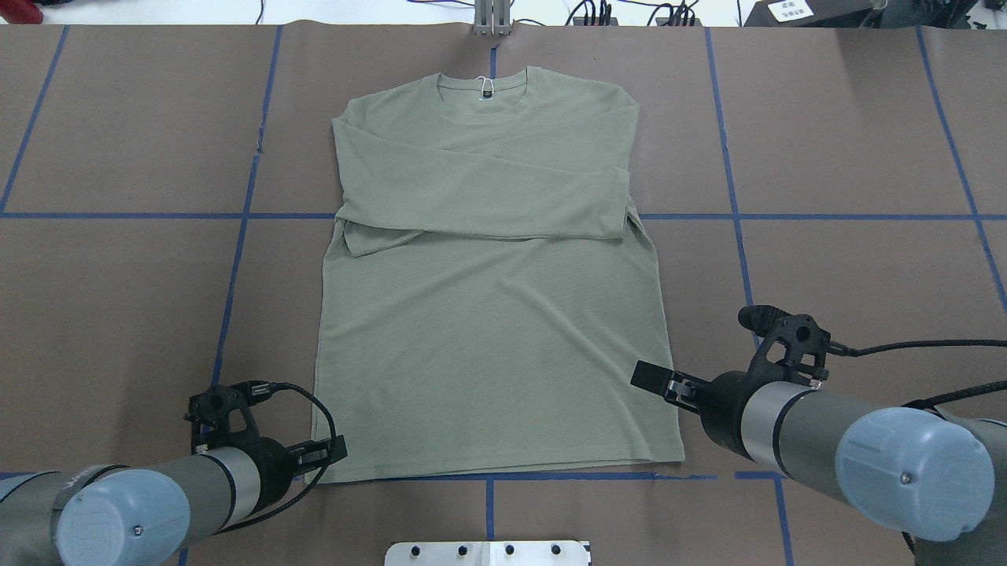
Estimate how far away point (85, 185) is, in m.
0.912
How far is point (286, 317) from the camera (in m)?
0.832
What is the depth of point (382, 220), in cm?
86.5
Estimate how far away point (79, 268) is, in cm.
85.8
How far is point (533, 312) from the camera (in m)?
0.840
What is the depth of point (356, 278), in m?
0.857
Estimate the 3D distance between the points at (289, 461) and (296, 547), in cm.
20.3
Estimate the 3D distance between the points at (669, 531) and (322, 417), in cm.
50.0
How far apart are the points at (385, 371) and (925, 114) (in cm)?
103.3
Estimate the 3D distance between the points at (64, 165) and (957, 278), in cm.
146.9
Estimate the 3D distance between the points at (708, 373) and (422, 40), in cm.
77.3
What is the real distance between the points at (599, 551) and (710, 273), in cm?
44.3
